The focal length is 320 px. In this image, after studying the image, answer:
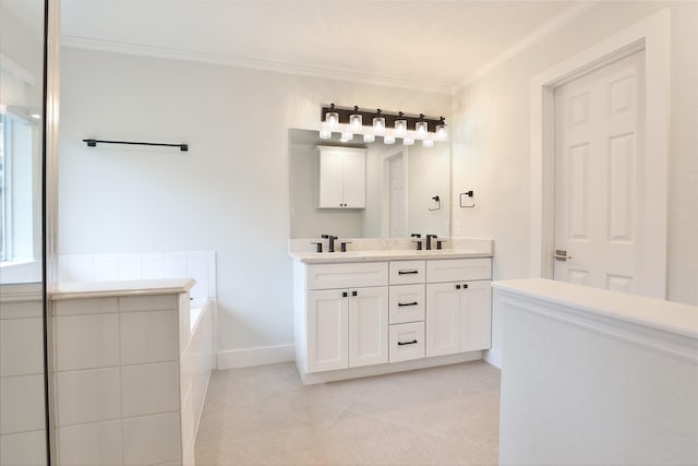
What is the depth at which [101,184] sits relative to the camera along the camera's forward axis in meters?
2.32

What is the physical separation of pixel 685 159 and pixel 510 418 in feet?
4.82

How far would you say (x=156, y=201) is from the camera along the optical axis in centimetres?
242

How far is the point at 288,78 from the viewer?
2.66 metres

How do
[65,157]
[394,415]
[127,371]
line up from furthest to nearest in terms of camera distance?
[65,157] > [394,415] > [127,371]

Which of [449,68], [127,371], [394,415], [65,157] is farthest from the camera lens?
[449,68]

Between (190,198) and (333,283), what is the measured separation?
1301mm

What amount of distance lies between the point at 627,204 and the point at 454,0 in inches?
59.5

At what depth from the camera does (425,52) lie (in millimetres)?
2459

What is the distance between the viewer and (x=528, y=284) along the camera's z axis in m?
1.00

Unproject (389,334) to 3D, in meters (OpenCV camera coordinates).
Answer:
(0.30, 0.75, 2.36)

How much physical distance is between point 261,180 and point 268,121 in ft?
1.59

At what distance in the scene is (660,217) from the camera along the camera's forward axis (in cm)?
154

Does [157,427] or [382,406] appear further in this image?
[382,406]

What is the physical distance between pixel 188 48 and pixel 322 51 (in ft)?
3.26

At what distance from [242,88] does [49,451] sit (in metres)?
2.42

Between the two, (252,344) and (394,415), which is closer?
(394,415)

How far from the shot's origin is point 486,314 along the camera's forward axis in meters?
2.62

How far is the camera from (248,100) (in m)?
2.57

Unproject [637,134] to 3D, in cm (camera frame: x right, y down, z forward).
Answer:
(152, -52, 169)

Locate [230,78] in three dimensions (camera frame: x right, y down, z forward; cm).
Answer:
(-94, -123, 254)

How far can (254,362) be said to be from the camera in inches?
102
